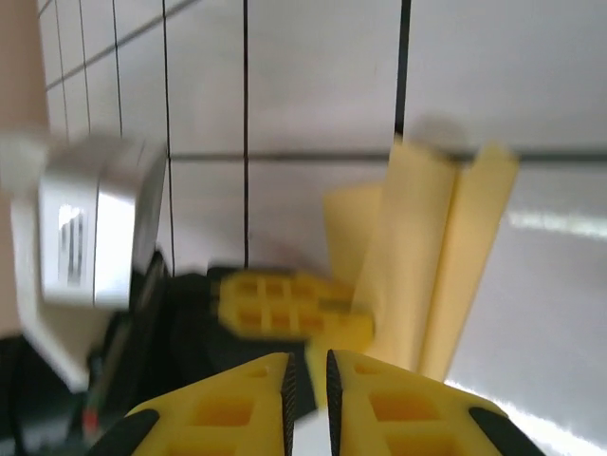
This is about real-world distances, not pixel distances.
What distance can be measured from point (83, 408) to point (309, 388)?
0.08 meters

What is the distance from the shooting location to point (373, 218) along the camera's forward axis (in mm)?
157

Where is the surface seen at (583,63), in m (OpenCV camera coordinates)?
(0.077, -0.046, 0.101)

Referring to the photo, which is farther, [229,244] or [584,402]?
[229,244]

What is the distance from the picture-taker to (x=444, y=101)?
0.13 m

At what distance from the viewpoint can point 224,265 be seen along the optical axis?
0.17 m

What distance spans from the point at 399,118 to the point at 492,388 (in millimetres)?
102

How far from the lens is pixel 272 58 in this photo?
0.623ft

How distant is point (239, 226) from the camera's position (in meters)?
0.23

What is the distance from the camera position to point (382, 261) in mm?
155

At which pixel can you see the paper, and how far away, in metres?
[426,256], 0.141 metres

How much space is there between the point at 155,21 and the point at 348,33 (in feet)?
0.64

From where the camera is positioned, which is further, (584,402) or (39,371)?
(39,371)

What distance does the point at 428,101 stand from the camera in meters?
0.13

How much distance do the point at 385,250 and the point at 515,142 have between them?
6.1 cm

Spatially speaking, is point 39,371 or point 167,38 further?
point 167,38

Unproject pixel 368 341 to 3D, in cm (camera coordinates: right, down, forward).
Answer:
(2.7, 4.6, 15.6)

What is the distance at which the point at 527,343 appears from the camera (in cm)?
11.9
